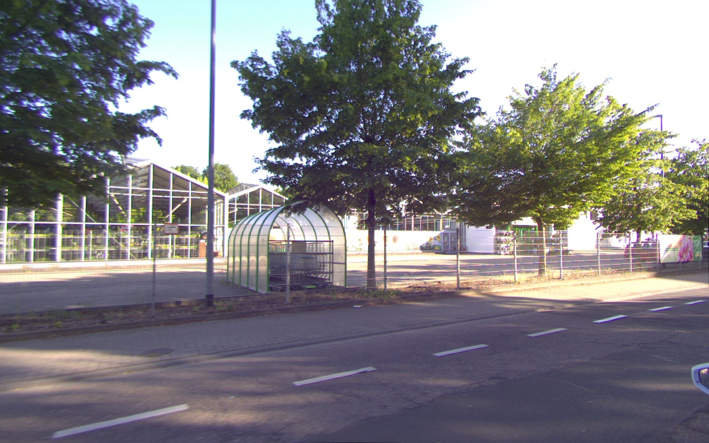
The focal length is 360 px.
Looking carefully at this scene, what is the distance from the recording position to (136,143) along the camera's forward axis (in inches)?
351

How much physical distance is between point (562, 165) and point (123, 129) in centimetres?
1225

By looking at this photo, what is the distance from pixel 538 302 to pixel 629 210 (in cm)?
1139

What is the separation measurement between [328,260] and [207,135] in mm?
5062

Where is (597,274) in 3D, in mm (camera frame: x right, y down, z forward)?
(9069, 1822, 13735)

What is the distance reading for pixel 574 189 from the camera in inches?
483

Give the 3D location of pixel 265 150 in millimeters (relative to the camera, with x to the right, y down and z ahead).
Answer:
(-2259, -1741, 8927)

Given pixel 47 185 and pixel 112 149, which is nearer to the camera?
pixel 47 185

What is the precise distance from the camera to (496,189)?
14007 millimetres

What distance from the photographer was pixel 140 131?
801 centimetres

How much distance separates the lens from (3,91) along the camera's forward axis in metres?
4.88

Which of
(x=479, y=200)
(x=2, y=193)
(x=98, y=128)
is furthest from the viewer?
(x=479, y=200)

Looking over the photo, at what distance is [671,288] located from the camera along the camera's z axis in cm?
1200

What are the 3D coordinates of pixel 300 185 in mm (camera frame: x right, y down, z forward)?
(-1493, -978, 9464)

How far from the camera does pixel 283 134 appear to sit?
352 inches

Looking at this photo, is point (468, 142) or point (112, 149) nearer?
point (112, 149)

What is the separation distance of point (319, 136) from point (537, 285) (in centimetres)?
835

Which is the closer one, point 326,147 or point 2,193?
point 2,193

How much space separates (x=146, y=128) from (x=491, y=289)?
9.66 metres

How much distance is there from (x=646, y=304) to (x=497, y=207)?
18.2 ft

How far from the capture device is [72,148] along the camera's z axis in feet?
21.6

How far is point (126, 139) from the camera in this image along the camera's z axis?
7.80 meters

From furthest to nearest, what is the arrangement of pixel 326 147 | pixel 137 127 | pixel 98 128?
pixel 326 147
pixel 137 127
pixel 98 128
